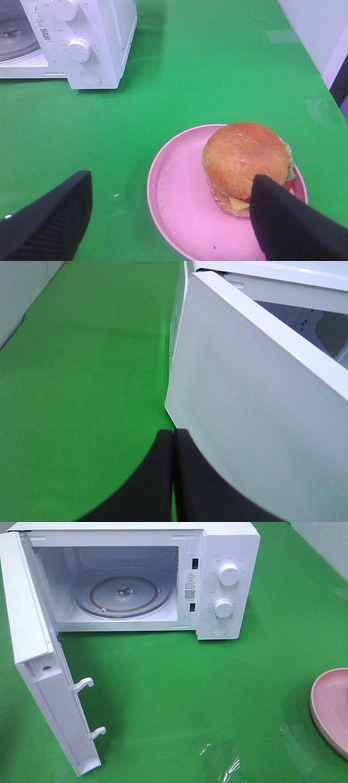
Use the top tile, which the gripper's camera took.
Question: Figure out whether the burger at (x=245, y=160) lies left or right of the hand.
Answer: right

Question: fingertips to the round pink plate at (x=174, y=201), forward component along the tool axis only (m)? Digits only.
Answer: 0.204

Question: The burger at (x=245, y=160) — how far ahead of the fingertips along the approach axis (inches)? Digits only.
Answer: 6.5

